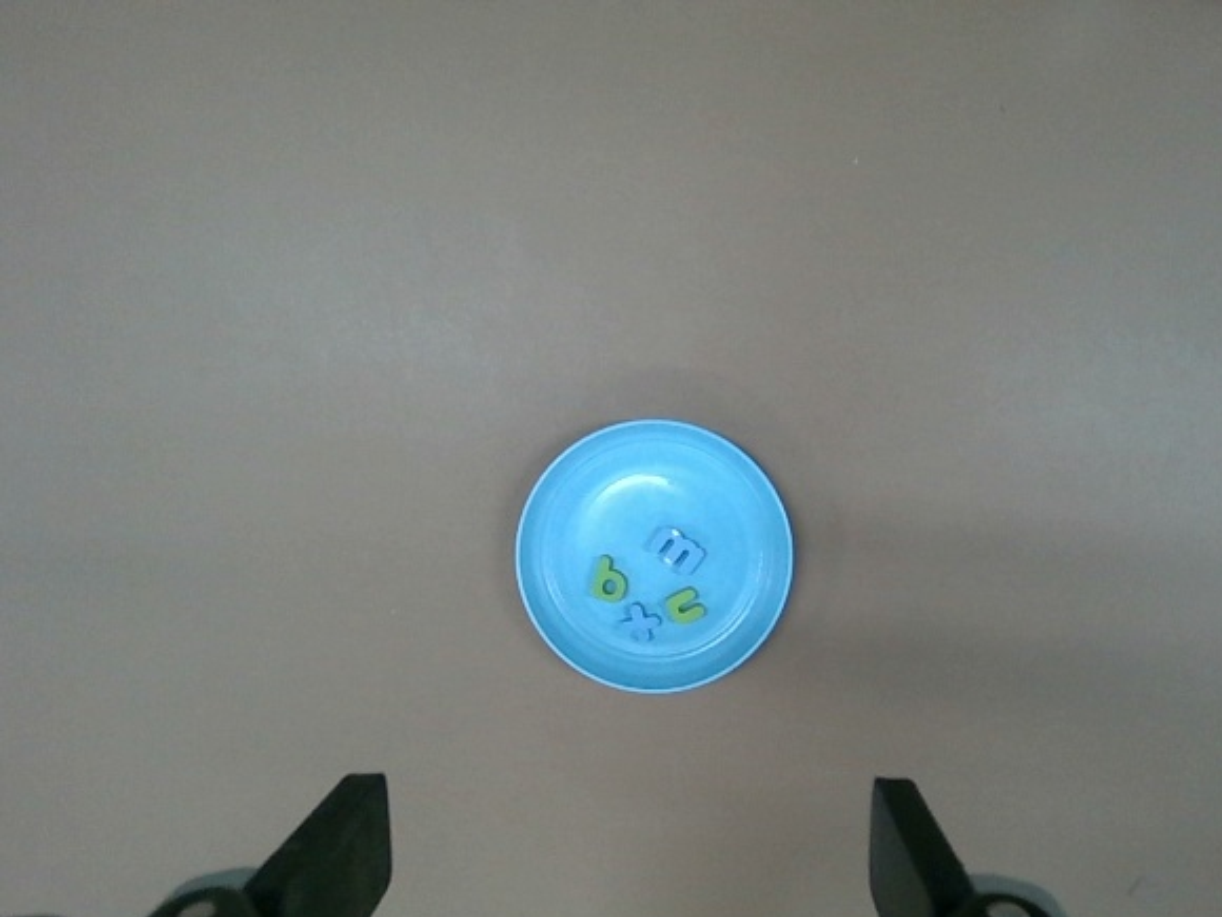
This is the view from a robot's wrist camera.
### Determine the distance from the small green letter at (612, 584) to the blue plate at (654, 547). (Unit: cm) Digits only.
4.2

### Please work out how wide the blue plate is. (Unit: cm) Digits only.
19.9

